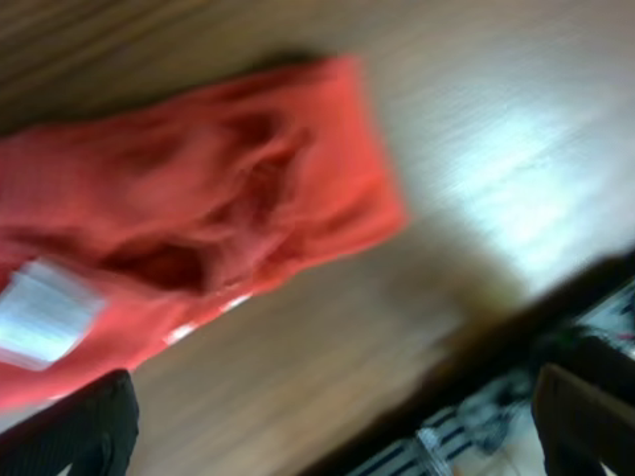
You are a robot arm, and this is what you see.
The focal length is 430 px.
foreground pick, point [365, 220] vs point [476, 351] - Point [365, 220]
foreground pick, point [509, 69] vs point [244, 180] - Point [244, 180]
foreground pick, point [164, 177] vs point [356, 386] - Point [164, 177]
